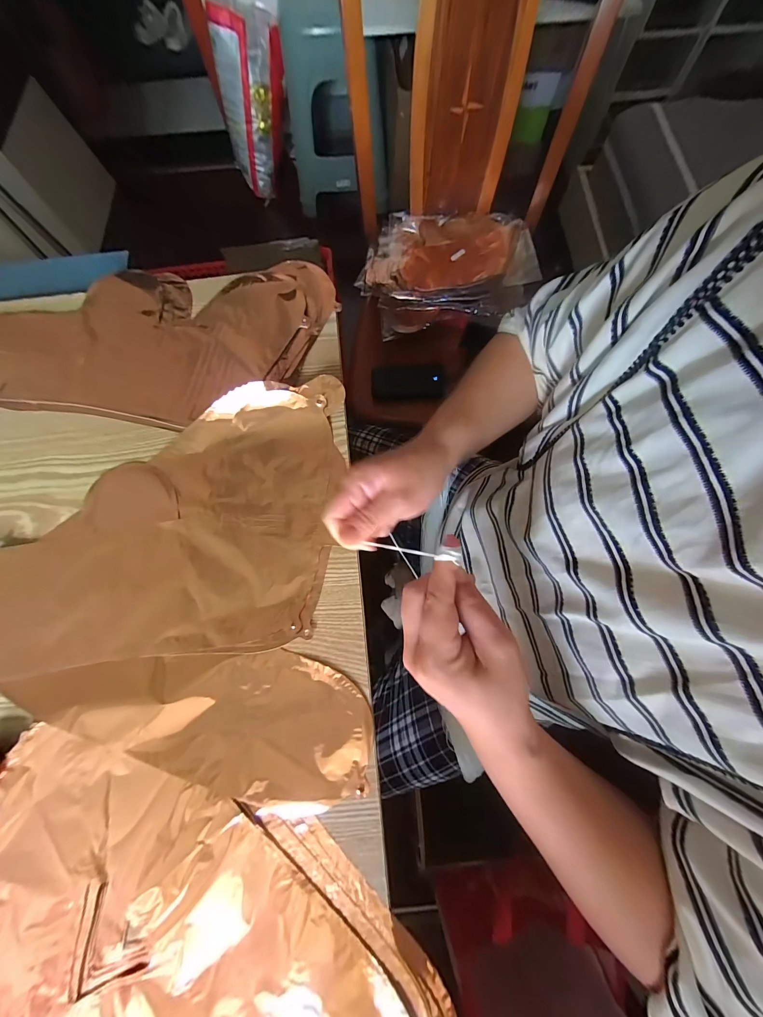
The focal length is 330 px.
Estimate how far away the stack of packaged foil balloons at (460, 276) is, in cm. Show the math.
Endpoints: (356, 283), (537, 258)
Real span ~ 39.5 cm
Span in pixels = sqrt((537 - 356)**2 + (283 - 258)**2) = 183 px
Distance = focal length * real span / span in pixels = 330 * 39.5 / 183 = 71.2 cm
